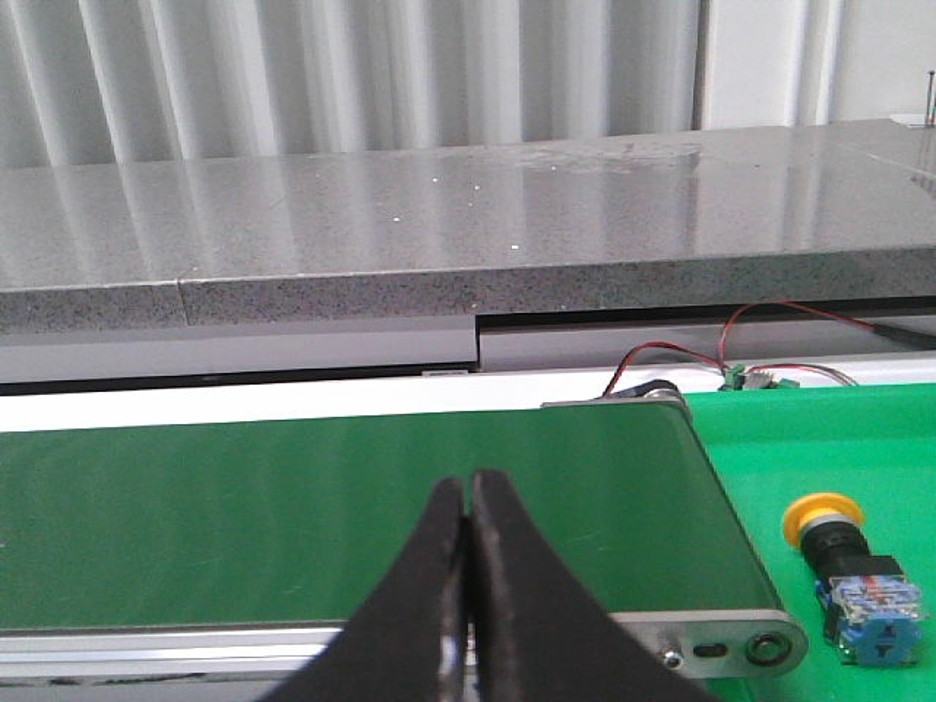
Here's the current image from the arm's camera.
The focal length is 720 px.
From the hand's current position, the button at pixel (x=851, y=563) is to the right.
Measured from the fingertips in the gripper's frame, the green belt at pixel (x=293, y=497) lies 0.083 m left, 0.117 m down and 0.187 m forward.
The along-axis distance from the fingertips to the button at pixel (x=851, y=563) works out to 0.172 m.
